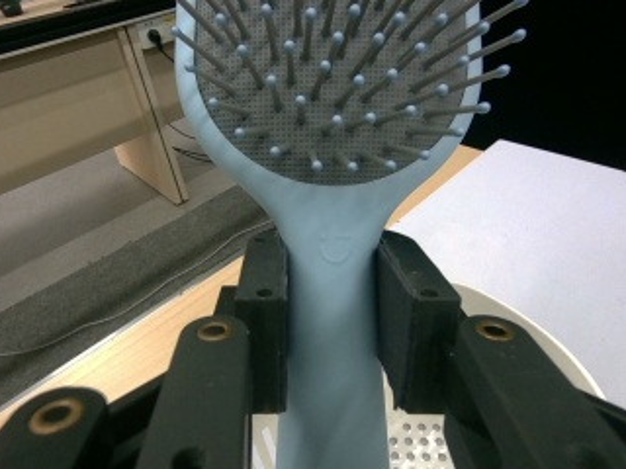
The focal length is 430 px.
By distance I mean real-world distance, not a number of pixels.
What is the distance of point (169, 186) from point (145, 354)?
4.829 ft

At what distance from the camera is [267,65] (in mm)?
87

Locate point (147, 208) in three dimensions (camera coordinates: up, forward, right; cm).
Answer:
(11.1, 175.2, -69.5)

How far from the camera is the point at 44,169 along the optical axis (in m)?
1.345

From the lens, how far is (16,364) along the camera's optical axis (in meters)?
1.173

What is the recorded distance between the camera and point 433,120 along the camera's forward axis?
0.301ft

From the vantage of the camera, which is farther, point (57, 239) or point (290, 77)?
point (57, 239)

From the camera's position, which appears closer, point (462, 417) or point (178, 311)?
point (462, 417)

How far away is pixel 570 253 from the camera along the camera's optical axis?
14.13 inches

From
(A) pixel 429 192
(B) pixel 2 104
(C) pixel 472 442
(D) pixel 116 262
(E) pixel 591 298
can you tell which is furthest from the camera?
(D) pixel 116 262

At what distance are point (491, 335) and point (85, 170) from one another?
2.344 meters

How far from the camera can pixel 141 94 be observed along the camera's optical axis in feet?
4.675

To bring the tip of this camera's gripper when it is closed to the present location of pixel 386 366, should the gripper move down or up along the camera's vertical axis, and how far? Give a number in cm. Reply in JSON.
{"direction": "down", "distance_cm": 2.0}

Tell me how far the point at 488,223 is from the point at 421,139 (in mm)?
333

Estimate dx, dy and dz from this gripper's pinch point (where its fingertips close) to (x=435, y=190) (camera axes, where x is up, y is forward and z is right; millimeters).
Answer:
(56, 356, 128)

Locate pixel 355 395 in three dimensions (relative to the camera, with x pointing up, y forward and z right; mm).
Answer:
(-35, 94, 9)

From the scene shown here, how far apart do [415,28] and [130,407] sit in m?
0.089

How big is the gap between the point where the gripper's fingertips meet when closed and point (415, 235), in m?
0.293

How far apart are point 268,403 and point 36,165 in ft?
5.073

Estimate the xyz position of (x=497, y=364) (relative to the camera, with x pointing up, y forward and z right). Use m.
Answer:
(-0.019, 0.064, 0.027)

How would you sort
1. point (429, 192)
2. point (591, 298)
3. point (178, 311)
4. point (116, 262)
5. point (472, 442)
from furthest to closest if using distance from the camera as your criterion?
point (116, 262)
point (429, 192)
point (178, 311)
point (591, 298)
point (472, 442)

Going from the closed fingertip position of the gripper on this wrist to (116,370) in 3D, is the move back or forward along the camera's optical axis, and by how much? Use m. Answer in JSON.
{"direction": "forward", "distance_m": 0.217}

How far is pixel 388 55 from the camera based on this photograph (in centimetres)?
8.8

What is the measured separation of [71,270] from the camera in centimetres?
147.7

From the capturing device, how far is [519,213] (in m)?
0.403

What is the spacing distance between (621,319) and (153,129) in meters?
1.524

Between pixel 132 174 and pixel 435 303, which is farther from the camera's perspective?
pixel 132 174
